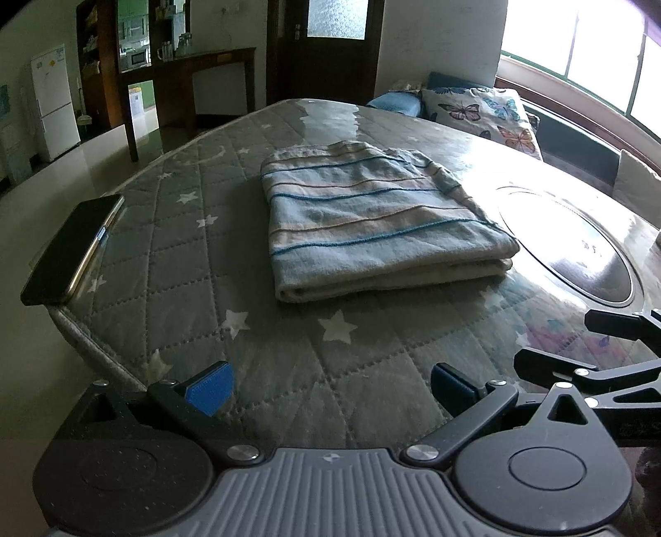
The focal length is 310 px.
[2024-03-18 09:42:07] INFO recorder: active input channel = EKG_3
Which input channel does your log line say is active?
The active input channel is EKG_3.
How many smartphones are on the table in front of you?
Just one.
Along the viewing direction, how far away is the quilted star-print table cover at (173, 264) (centimetres)? Format: JSON
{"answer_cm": 22.5}
How far are the folded striped garment at (372, 223) and the point at (452, 326) from each other (centimetres)? Format: JSON
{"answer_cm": 10.2}
I need to know which is nearer the camera, the point at (530, 100) or the smartphone at (72, 252). Format: JSON
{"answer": "smartphone at (72, 252)"}
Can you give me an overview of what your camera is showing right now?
A folded striped cloth lies on a table with a grey quilted, star-patterned cover, and a smartphone sits near the table's left edge. My black gripper parts are along the bottom and right of the view. Behind the table are a blue sofa with cushions by a bright window, a dark door, and a white fridge further back on the left.
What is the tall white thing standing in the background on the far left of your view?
It is a refrigerator.
What's the depth to the folded striped garment at (372, 223) (centimetres)? Format: JSON
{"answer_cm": 24.2}
